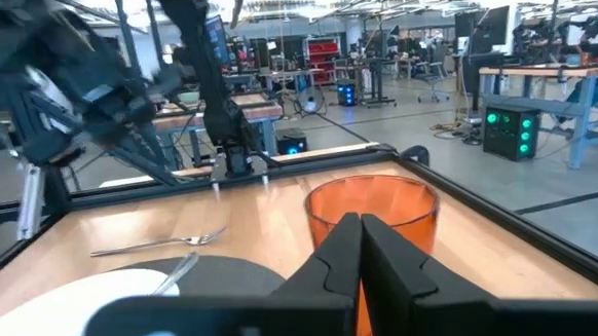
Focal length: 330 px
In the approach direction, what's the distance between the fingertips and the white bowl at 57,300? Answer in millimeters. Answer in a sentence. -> In the gripper's forward direction, the gap from the tips to the white bowl at 57,300 measures 176 millimeters.
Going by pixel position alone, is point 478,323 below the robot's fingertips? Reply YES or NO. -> YES.
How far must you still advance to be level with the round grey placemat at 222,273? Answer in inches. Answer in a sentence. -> Only counting the approach direction, the round grey placemat at 222,273 is forward of the fingertip plane by 11.5 inches.
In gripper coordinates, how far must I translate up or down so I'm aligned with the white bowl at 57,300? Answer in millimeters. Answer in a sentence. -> The gripper's vertical error to the white bowl at 57,300, expressed in its own frame, is 182 millimeters down.
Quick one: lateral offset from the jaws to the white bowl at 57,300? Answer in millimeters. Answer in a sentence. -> For the fingers to line up with the white bowl at 57,300, the hand should shift 291 millimeters left.
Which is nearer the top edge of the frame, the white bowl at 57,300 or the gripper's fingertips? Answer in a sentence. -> The gripper's fingertips are nearer the top of the frame than the white bowl at 57,300.
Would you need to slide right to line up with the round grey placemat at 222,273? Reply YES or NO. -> NO
